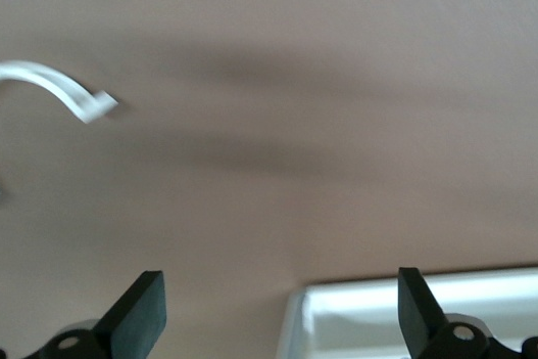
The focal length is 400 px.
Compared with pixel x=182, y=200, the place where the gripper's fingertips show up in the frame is lower.
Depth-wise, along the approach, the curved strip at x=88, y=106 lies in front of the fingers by 21 centimetres.
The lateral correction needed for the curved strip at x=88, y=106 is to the left.
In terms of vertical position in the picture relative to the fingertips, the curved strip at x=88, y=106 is further up.
